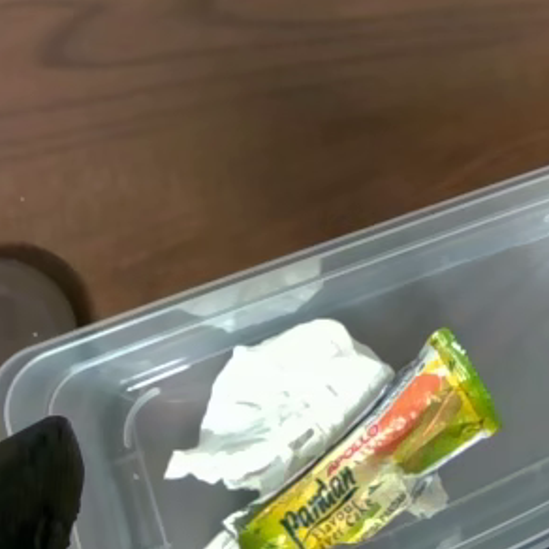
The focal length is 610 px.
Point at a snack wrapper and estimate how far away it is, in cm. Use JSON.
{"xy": [435, 416], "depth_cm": 28.1}
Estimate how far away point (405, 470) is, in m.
0.282
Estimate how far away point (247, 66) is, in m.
0.376
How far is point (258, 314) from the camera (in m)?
0.301
